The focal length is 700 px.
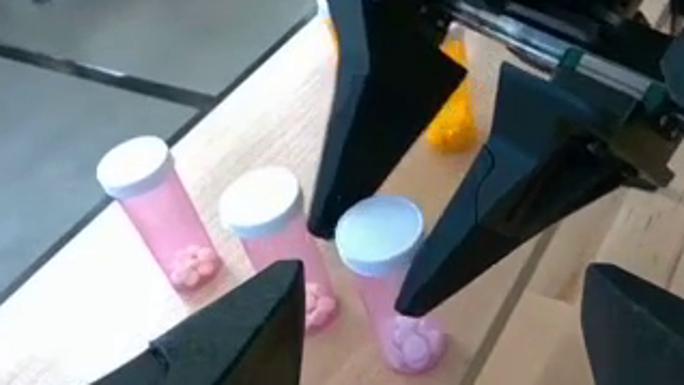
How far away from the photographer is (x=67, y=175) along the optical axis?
7.109 ft

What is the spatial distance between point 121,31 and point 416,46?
2.819 m

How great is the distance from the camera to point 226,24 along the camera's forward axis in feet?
8.710

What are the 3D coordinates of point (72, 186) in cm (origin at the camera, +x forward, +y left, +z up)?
(211.4, 79.1, 2.0)

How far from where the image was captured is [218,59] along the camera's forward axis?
2473 millimetres

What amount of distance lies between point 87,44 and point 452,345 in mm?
2842

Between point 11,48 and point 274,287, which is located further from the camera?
point 11,48

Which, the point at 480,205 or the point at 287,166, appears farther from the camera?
the point at 287,166

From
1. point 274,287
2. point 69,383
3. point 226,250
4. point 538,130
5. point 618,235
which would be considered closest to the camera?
point 274,287

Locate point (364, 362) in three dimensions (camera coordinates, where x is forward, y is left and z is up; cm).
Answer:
(24.1, -0.8, -5.8)

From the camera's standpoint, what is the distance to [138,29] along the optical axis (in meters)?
2.799

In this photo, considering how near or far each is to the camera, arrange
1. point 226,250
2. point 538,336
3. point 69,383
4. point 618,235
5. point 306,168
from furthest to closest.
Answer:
point 618,235 → point 538,336 → point 306,168 → point 226,250 → point 69,383

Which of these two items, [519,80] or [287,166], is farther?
[287,166]

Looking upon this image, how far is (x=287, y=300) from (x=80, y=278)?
239mm

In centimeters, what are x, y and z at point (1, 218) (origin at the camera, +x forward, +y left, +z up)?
(208.1, 97.9, -7.3)

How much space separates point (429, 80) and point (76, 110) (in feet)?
7.903

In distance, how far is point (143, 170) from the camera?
0.822 ft

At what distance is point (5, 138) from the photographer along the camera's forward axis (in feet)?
7.948

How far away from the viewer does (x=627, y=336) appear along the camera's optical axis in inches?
3.50

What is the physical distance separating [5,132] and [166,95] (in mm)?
575

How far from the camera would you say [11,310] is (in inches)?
11.93

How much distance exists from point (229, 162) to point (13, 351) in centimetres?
12.2

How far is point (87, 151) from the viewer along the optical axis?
2.236m
